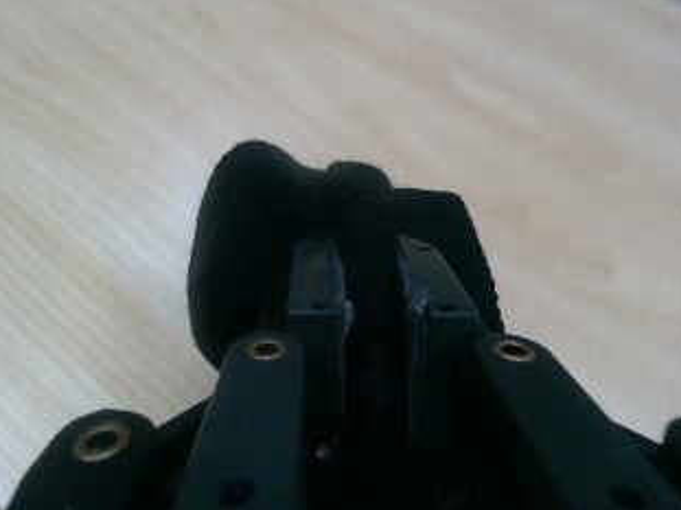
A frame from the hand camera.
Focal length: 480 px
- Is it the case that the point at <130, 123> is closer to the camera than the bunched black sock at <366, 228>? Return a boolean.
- False
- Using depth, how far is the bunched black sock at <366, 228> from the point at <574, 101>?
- Roughly 22.4 cm.
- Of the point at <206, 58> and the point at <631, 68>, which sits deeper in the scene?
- The point at <631, 68>.
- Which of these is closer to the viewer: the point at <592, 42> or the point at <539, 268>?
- The point at <539, 268>.
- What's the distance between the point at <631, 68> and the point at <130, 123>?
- Roughly 28.4 cm.
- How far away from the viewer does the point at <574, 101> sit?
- Roughly 26.7 cm.
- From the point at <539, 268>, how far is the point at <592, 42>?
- Roughly 17.7 cm.
